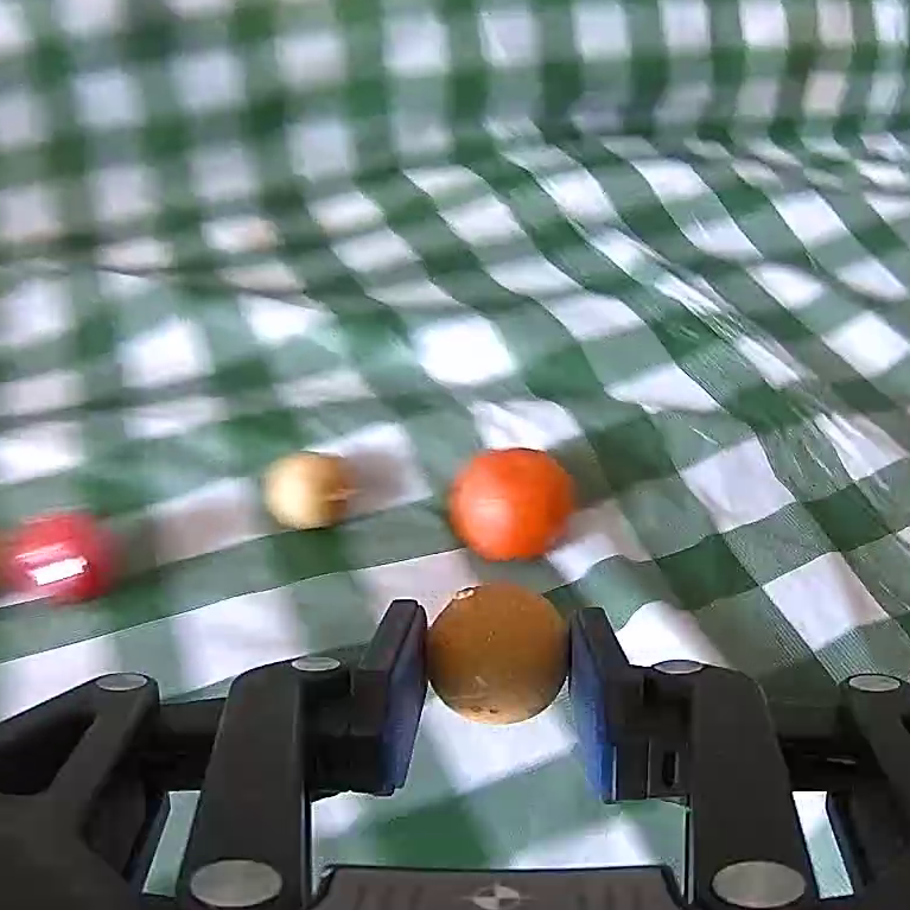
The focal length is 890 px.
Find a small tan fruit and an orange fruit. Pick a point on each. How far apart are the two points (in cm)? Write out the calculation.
Small tan fruit: pixel (307, 487), depth: about 29.3 cm
Orange fruit: pixel (511, 498), depth: about 28.0 cm
Offset in the image plane: about 6.8 cm
Depth offset = 29.3 - 28.0 = 1.3 cm
Straight-line distance = sqrt(offset in the image plane^2 + depth offset^2) = sqrt(6.8^2 + 1.3^2) = 6.9 cm
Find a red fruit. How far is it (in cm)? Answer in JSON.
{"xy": [64, 552], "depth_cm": 26.1}
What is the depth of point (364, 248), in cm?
45.9
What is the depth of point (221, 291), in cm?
40.3
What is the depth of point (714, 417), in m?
0.334
